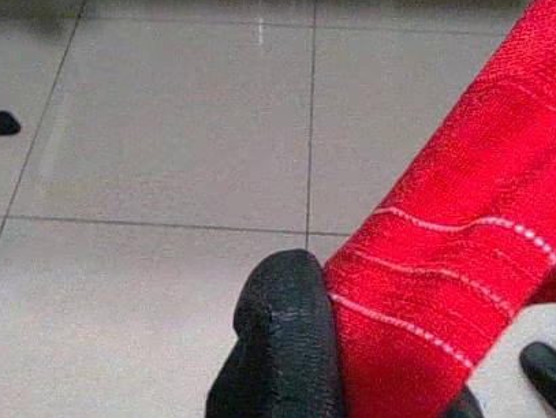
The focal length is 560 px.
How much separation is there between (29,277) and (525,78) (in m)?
0.977

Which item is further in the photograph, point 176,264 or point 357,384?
point 176,264

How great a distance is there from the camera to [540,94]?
0.085 meters

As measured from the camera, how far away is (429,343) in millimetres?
61

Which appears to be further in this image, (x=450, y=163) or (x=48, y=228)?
(x=48, y=228)

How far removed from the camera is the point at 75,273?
3.078 ft

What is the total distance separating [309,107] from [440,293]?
3.605 feet

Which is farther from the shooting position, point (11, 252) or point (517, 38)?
point (11, 252)

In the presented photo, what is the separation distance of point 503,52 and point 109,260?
3.045 ft

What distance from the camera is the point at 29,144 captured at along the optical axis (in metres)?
1.076

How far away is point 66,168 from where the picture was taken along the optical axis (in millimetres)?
1049

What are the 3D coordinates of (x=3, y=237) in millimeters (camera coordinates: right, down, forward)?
(-490, 51, 971)

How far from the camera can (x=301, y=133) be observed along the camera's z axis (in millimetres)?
1104

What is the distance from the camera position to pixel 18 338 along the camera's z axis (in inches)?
34.71

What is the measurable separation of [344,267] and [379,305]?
0.012m

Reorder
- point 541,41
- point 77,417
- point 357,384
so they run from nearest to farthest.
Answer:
point 357,384 < point 541,41 < point 77,417

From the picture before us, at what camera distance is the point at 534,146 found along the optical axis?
0.079m

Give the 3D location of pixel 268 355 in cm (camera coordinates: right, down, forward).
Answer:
(-0.1, 1.7, 6.3)

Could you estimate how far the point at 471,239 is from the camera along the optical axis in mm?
69

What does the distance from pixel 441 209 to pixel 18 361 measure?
0.933 metres

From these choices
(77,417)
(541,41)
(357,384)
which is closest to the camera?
(357,384)

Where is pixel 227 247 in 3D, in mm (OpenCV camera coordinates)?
(-91, 70, 972)

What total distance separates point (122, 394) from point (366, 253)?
0.854 m
